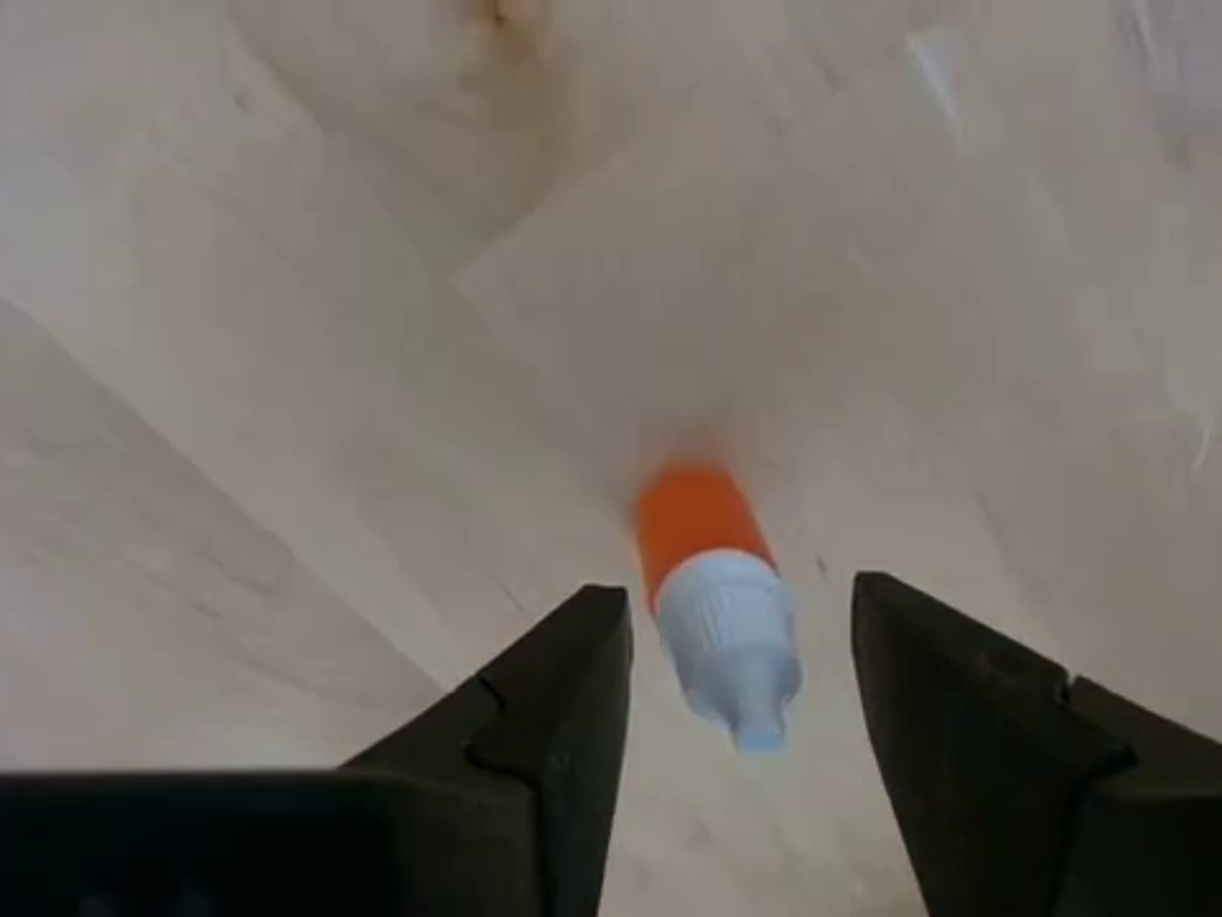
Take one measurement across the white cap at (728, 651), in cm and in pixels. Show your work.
True size ≈ 1.5 cm
Opposite edges: (674, 659), (793, 643)
Size in pixels = √((793 - 674)² + (659 - 643)²) = 120 px
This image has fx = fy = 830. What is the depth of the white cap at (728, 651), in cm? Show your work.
Distance = focal length · true size / size in pixels = 830 · 1.5 / 120 = 10.4 cm
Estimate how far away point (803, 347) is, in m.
0.12
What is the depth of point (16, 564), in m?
0.12
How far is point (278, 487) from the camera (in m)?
0.12
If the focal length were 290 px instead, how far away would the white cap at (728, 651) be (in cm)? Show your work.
Distance = focal length · true size / size in pixels = 290 · 1.5 / 120 = 3.6 cm
